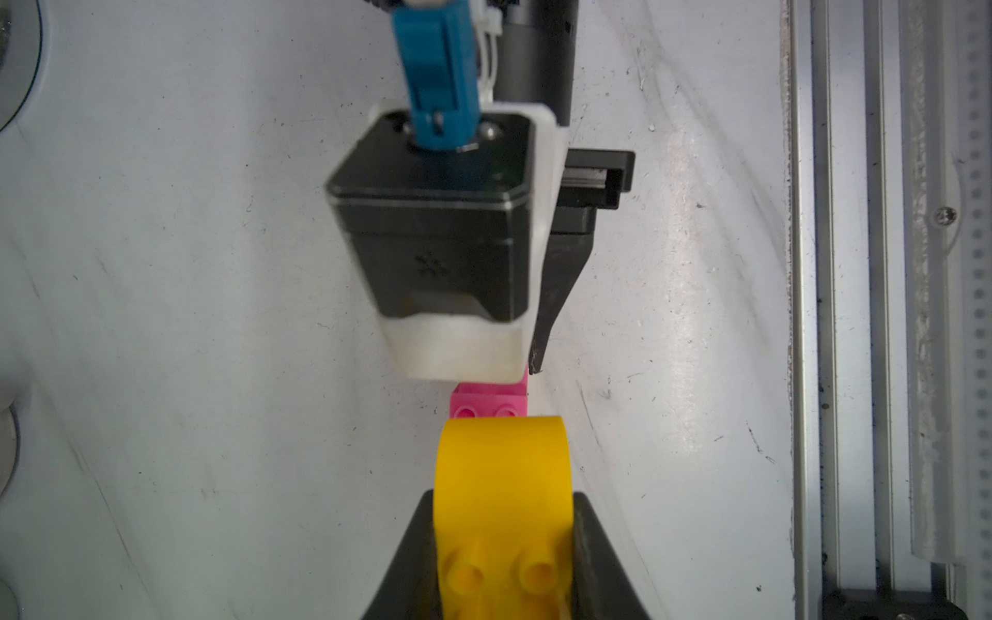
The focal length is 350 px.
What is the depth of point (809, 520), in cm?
20.5
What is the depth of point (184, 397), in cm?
22.7
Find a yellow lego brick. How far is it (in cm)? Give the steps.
Location: (504, 474)
Edge pixels: (434, 518), (572, 518)
Apparent span = 572 - 434 = 138 px
Actual span ≈ 3.2 cm
Distance = focal length · actual span / apparent span = 350 · 3.2 / 138 = 8.1 cm
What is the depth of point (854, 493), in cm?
20.4
